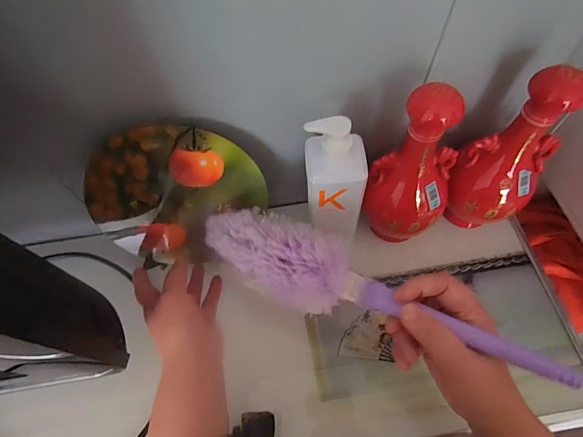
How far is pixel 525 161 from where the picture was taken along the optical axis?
37.6 centimetres

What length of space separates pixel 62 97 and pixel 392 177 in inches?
13.21

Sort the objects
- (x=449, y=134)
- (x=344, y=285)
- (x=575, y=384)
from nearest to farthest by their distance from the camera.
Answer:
(x=575, y=384) < (x=344, y=285) < (x=449, y=134)

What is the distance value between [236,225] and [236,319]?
173mm

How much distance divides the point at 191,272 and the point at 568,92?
0.435 meters

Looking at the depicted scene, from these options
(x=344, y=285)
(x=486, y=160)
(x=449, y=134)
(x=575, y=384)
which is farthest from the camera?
(x=449, y=134)

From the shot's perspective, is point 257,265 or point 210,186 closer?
point 257,265

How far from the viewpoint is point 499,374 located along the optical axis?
262 millimetres

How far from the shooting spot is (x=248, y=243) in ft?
1.152

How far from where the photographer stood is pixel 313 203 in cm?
36.8

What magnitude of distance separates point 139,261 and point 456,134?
41.8 centimetres

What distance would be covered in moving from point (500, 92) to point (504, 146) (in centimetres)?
6.3

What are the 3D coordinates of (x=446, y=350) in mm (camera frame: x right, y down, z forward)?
(117, 100, 263)

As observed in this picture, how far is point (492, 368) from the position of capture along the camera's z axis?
0.262 m

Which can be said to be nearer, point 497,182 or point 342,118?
point 342,118

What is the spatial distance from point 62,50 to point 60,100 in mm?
44

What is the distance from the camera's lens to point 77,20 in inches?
12.71

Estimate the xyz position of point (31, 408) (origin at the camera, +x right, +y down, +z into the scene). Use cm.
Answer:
(-30.1, 22.1, 41.0)

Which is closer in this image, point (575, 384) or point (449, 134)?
point (575, 384)

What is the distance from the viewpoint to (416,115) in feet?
1.020

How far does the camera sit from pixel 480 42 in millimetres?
383

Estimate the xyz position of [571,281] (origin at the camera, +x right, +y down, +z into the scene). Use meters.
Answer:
(0.396, 0.089, 0.489)

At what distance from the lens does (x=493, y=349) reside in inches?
10.35
